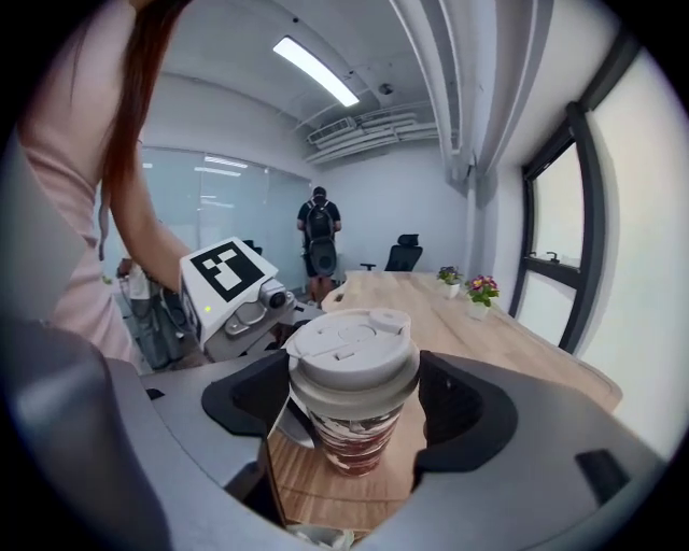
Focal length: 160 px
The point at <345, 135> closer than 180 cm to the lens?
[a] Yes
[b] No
b
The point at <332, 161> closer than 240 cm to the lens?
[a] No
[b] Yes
a
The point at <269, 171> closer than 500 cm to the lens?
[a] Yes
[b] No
a
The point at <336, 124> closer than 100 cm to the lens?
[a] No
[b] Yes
a
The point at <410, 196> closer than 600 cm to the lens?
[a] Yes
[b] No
a
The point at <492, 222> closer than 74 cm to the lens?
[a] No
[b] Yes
a
